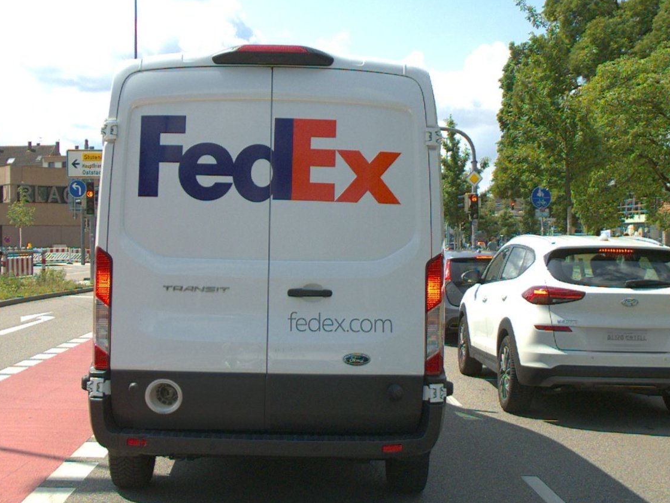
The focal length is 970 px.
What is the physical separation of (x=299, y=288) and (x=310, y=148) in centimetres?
71

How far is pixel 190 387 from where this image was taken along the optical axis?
16.7 ft

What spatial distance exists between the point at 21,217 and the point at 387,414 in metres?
70.6

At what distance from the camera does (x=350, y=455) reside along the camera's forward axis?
5.08 meters

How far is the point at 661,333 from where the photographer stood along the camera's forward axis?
340 inches

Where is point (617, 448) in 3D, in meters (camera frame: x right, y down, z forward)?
(2.21, 1.47, 7.67)

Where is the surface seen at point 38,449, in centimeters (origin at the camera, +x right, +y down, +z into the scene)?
(-222, 142, 717)

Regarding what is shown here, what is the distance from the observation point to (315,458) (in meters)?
5.19

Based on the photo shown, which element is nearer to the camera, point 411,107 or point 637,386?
point 411,107

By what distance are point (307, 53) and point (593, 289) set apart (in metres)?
4.43

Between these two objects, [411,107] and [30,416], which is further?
[30,416]

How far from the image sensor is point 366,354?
16.7 feet

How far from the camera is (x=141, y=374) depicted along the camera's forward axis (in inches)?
199

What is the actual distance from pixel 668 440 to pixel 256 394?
4427 millimetres

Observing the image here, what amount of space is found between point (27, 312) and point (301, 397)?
54.0ft

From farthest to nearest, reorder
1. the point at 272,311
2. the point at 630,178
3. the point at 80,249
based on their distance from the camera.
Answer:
1. the point at 80,249
2. the point at 630,178
3. the point at 272,311

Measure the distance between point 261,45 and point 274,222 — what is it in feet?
3.02

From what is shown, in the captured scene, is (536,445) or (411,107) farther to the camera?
(536,445)

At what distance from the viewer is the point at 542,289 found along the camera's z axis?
8.91 m

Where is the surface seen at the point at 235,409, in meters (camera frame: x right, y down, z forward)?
(-0.53, 0.79, 5.09)

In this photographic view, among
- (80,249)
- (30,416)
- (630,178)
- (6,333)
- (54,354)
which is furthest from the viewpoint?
(80,249)

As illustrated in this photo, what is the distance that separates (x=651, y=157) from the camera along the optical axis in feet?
112

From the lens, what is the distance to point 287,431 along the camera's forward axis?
5.16 metres
